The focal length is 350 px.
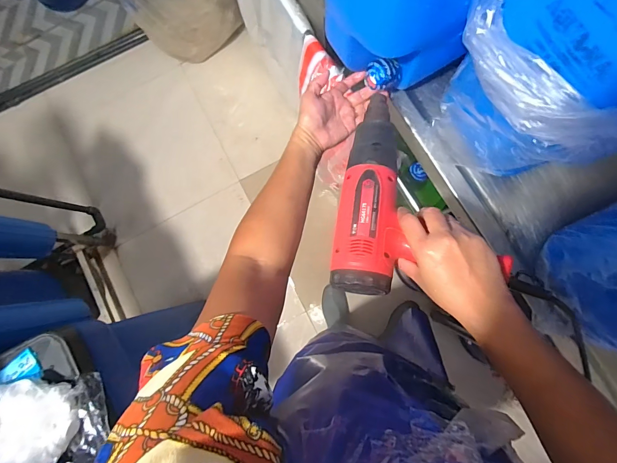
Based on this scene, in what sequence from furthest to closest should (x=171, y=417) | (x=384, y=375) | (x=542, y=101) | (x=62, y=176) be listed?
(x=62, y=176), (x=384, y=375), (x=542, y=101), (x=171, y=417)

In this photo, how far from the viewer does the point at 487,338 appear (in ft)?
1.100

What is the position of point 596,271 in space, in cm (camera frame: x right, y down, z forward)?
(31.5, 4.4, 38.3)

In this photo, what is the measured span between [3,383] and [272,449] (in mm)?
629

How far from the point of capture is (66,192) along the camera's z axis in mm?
1484

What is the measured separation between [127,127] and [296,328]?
46.09 inches

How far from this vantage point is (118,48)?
1533 millimetres

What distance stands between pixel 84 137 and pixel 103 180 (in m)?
0.225

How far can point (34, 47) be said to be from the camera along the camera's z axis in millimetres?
1555

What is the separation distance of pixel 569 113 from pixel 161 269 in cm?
146.1

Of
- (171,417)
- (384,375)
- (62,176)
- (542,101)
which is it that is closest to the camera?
(171,417)

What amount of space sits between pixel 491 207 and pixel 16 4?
2.176 m

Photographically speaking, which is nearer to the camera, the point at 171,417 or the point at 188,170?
the point at 171,417

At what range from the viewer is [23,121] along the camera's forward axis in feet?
5.031

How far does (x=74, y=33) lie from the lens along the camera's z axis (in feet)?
5.142

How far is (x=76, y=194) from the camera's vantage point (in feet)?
4.885

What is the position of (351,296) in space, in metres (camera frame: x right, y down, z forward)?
(0.175, 0.262, 1.418)

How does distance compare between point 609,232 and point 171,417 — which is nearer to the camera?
point 171,417

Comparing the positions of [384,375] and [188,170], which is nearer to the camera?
[384,375]

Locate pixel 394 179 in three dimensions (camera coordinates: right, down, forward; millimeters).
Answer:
(105, -64, 425)

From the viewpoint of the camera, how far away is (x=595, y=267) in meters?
0.384

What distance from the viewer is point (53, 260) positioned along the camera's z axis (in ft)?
4.365

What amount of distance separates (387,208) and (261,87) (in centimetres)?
119.8
